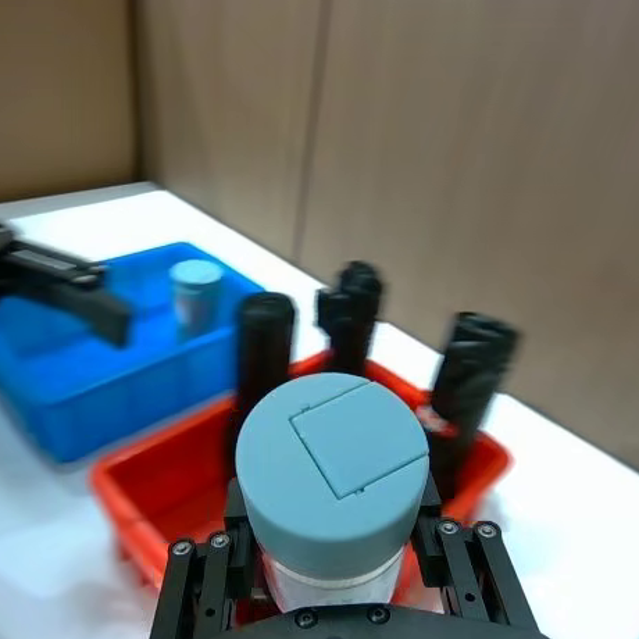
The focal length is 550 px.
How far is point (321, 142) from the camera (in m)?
0.65
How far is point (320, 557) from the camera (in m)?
0.12
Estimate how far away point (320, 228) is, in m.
0.69
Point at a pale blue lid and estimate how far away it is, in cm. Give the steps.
Pixel: (331, 460)
Edges: (332, 374), (332, 577)
Apparent size = 577 − 374 = 203 px
True size ≈ 4.8 cm
Depth = focal length × true size / apparent size = 550 × 4.8 / 203 = 13.0 cm
